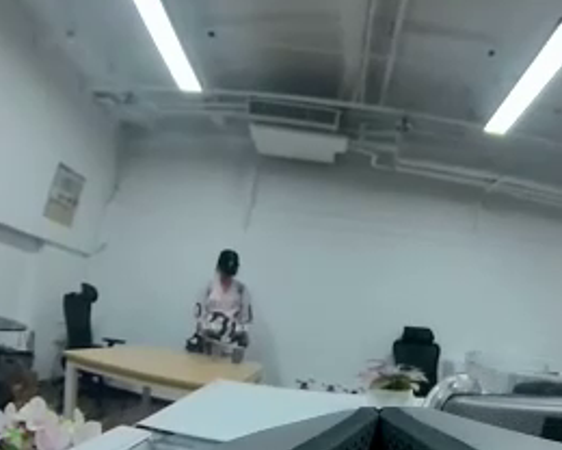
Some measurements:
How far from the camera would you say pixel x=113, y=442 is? 0.8 ft
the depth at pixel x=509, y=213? 11.1 ft
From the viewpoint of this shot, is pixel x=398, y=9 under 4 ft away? no
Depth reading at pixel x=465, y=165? 11.6 ft
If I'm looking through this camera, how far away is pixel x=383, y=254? 11.4 ft
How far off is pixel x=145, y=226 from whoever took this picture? 12.9 ft
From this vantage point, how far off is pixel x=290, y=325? 11.1 ft
